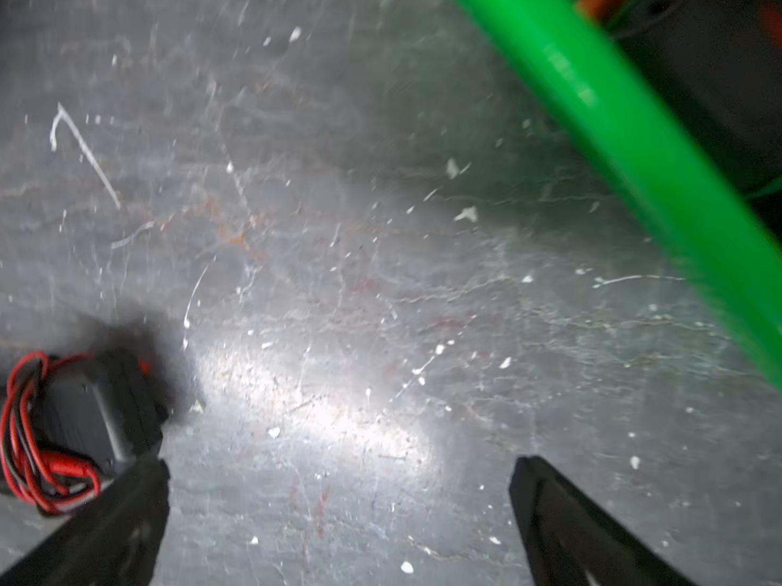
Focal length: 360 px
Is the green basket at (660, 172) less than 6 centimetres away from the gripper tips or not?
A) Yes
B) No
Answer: B)
